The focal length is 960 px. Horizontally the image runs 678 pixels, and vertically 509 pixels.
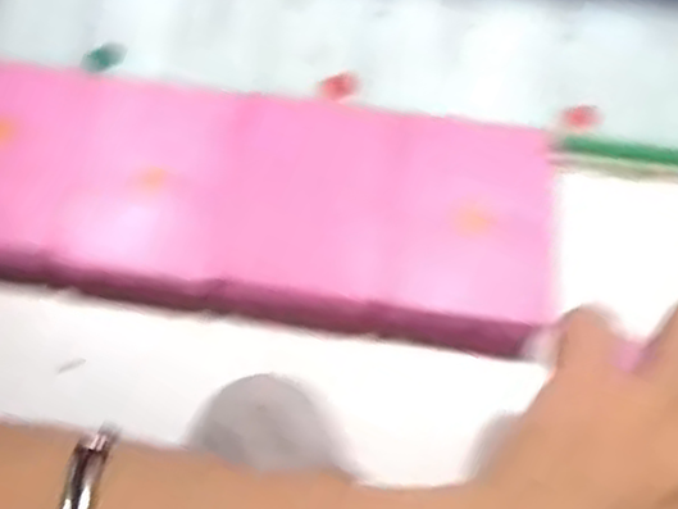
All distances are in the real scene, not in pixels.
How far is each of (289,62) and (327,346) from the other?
11.6 cm

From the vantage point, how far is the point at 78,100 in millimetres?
352

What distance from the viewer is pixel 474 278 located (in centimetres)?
35.0

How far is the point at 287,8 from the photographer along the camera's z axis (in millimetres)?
389

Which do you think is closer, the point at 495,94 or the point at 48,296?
the point at 48,296

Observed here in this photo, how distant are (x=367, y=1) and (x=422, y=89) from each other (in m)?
0.048

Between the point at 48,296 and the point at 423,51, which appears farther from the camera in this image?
the point at 423,51

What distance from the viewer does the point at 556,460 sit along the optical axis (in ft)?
0.847

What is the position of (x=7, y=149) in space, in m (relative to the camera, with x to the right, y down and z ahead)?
(-0.123, -0.039, 0.341)

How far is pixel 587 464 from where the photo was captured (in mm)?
256

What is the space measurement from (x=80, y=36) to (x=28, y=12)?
0.025m

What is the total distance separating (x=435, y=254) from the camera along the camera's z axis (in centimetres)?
35.0

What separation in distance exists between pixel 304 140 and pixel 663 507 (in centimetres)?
17.5

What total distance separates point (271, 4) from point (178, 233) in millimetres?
110

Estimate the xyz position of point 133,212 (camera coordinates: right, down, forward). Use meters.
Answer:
(-0.077, -0.016, 0.348)

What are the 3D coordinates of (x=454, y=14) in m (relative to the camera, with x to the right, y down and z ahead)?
(0.047, -0.100, 0.398)

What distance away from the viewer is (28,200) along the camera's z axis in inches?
13.48

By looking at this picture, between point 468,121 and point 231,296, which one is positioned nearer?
point 231,296

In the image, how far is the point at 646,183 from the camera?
382 millimetres

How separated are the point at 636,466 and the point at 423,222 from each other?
0.408ft

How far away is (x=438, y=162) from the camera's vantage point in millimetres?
363
